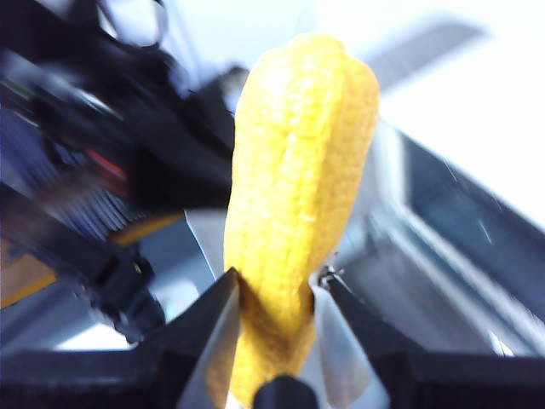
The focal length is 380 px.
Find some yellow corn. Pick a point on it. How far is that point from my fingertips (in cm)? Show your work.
Where the fingertips would meet: pixel (278, 277), depth ≈ 13.4 cm
Yellow corn: pixel (298, 170), depth ≈ 10.2 cm
Ahead = object depth - fingertip depth = 10.2 - 13.4 = -3.2 cm
Right of the fingertips ≈ 0.5 cm
Down from the fingertips ≈ -3.5 cm
Distance = √(ahead² + right² + down²) = √((-3.2)² + 0.5² + (-3.5)²) = 4.8 cm
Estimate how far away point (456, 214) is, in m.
0.563
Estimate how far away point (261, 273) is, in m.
0.116
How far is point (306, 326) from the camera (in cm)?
12.3
